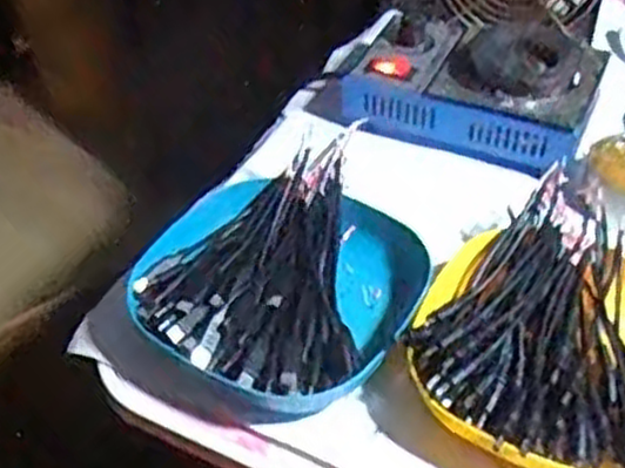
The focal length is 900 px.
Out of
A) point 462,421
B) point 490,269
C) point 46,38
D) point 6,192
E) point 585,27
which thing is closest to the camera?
point 462,421

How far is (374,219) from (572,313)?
0.121 m

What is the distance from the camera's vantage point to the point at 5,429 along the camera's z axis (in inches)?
31.30

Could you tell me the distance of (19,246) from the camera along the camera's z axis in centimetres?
142.6

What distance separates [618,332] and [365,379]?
0.432 ft

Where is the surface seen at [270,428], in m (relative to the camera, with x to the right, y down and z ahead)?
(-0.019, 0.090, 0.422)

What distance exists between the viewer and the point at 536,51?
562mm

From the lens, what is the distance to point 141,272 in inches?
18.42

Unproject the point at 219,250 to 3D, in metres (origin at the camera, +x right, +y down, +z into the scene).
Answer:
(-0.050, 0.009, 0.478)

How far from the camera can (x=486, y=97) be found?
0.559 metres

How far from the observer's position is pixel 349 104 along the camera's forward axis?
58.8cm

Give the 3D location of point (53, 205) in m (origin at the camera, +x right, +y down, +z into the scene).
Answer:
(-0.414, -0.045, 1.428)

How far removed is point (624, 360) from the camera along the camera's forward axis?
44.0cm

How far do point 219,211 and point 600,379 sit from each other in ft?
0.699

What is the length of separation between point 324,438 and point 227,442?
0.148ft

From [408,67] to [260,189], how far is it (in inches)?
5.48

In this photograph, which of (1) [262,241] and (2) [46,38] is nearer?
(1) [262,241]

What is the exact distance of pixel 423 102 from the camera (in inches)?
22.35

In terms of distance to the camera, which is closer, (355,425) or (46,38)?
(355,425)

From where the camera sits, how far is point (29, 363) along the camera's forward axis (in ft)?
2.636

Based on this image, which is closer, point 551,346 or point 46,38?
point 551,346

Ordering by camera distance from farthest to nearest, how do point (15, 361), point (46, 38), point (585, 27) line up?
1. point (46, 38)
2. point (15, 361)
3. point (585, 27)

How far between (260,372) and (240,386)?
11 millimetres
